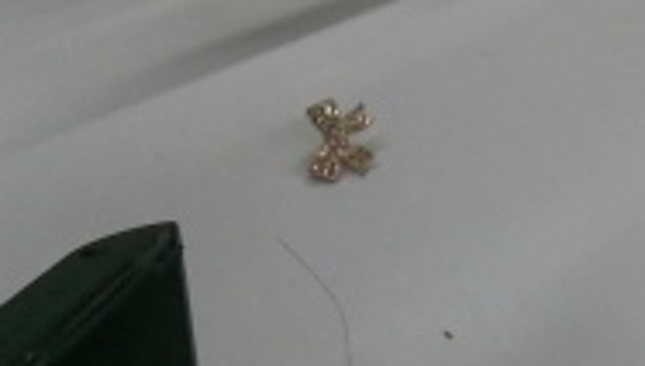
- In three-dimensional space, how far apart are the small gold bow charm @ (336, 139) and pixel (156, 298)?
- ~3.5 inches
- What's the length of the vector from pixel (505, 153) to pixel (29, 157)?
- ~3.9 inches
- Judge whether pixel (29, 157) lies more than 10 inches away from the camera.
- no
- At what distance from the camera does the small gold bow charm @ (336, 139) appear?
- ~6.6 inches
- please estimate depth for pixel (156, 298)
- ~3.3 inches
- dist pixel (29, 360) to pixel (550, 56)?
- ~6.1 inches
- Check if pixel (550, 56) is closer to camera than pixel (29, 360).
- no
